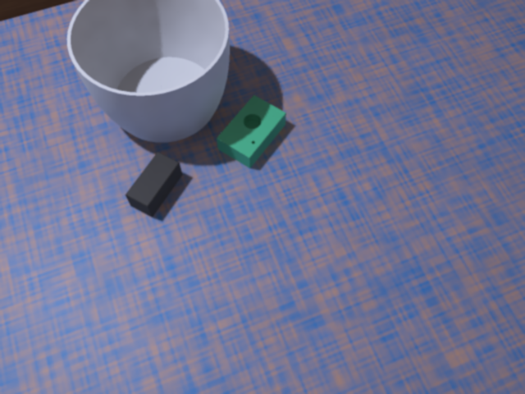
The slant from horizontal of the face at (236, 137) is 0 degrees.
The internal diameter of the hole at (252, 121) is 21mm.
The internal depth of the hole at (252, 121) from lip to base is 13mm.
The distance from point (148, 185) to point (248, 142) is 121mm.
